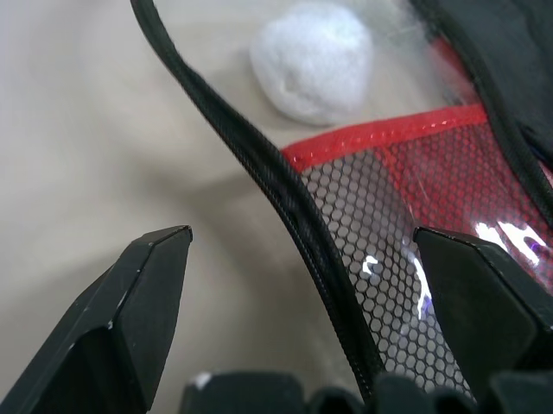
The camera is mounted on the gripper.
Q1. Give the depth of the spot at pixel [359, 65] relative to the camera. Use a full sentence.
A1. Relative to the camera, the spot at pixel [359, 65] sits at a depth of 17.3 cm.

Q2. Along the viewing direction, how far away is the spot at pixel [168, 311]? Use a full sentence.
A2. From where the picture was taken, the spot at pixel [168, 311] is about 8.1 cm away.

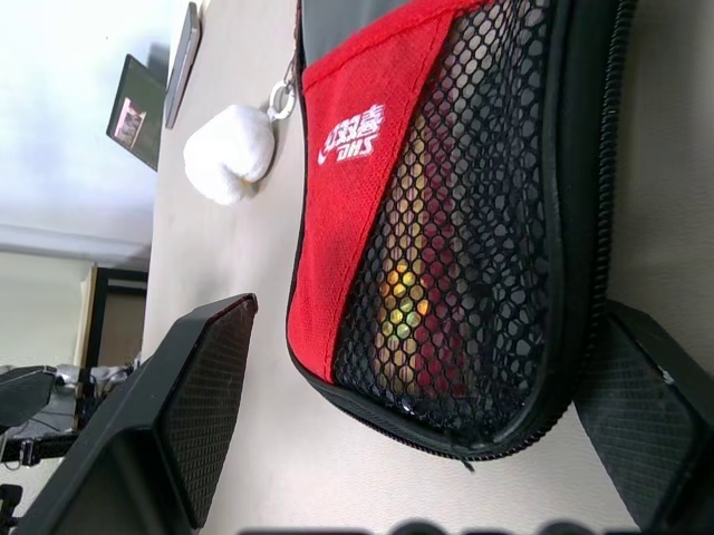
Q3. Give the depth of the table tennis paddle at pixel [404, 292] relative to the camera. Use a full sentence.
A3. Relative to the camera, the table tennis paddle at pixel [404, 292] sits at a depth of 11.0 cm.

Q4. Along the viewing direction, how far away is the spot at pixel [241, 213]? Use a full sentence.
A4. From where the picture was taken, the spot at pixel [241, 213] is about 30.5 cm away.

